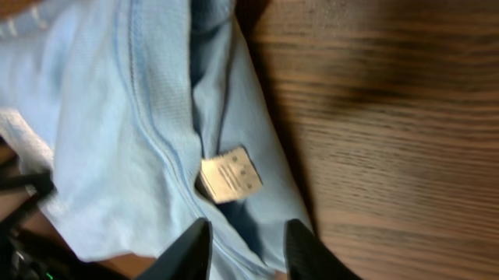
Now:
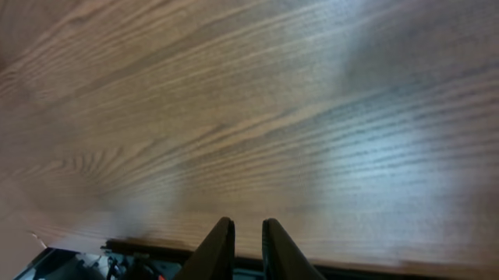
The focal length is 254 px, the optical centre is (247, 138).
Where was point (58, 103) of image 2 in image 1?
out of view
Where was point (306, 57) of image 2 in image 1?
[363, 154]
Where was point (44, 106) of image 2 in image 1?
out of view
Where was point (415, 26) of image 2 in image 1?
out of view
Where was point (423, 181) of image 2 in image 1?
out of view
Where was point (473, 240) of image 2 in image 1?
out of view
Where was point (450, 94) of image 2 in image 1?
out of view
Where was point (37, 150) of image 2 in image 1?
out of view
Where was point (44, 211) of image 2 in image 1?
out of view
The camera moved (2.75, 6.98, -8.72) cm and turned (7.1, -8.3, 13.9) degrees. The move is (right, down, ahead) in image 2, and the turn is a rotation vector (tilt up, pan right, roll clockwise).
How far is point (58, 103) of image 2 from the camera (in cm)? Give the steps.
Match in image 1: out of view, so can't triangulate
Estimated depth ≈ 36.7 cm
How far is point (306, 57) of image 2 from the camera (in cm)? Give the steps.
Match in image 1: (363, 154)
Lens distortion: small
Corrected for the turn = (363, 154) rotated by (-7.1, 8.3, -13.9) degrees = (417, 152)
Parallax in x = 417 - 306 = 111 px
Pixels from centre = 417 - 247 = 170 px
Depth = (focal length * move right - pixels from centre * move ahead) / parallax = (254 * 2.75 - 170 * (-8.72)) / 111 = (698.5 - (-1482.4)) / 111 = 2180.9 / 111 = 19.6 cm
